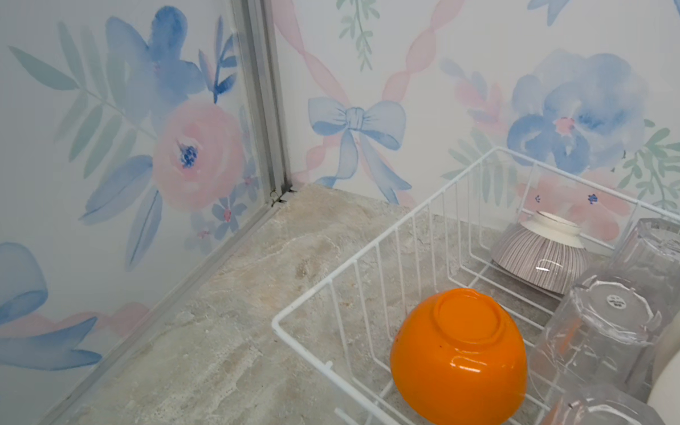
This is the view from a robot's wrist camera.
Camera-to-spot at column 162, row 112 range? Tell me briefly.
Looks like 449 mm.
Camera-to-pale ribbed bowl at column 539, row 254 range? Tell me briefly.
Looks like 353 mm.
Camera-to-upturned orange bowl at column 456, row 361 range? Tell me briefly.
Looks like 258 mm.
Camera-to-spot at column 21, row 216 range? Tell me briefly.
Looks like 342 mm.
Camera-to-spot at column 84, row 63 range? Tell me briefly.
Looks like 371 mm.
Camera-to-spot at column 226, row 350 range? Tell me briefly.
Looks like 364 mm.
